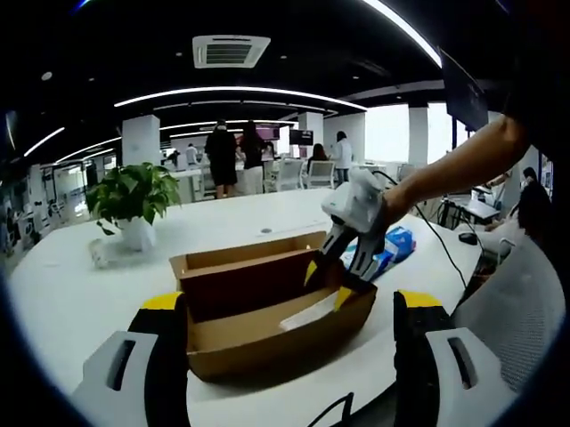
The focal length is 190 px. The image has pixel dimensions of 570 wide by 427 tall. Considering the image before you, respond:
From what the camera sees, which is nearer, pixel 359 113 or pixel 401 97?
pixel 401 97

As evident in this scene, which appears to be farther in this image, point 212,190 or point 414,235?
point 212,190

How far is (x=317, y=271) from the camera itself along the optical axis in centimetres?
30.8

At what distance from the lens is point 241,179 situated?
2867 mm

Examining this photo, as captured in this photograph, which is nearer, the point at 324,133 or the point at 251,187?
the point at 251,187

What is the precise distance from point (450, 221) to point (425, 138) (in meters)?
2.983

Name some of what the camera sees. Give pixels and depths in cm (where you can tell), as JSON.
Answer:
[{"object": "table", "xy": [71, 294]}, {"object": "blue pack", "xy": [392, 245], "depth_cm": 46.6}, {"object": "plant", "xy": [134, 200], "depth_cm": 41.5}, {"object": "white packet", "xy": [312, 311], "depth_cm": 24.7}, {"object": "lid", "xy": [245, 280], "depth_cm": 31.5}]

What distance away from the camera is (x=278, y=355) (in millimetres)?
197

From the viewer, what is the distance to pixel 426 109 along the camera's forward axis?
3494mm

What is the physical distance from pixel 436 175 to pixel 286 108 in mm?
6758

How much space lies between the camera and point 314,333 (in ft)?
0.690

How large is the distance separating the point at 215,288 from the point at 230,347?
15.1 cm

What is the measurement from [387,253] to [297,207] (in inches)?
22.56

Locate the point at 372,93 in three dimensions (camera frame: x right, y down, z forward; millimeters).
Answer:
(2216, -3219, 4044)

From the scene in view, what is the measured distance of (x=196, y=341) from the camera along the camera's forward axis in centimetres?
23.0

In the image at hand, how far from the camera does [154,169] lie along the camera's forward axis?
518mm

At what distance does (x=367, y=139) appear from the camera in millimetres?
5449

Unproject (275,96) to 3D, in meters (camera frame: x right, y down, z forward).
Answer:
(-0.472, -3.483, 4.909)
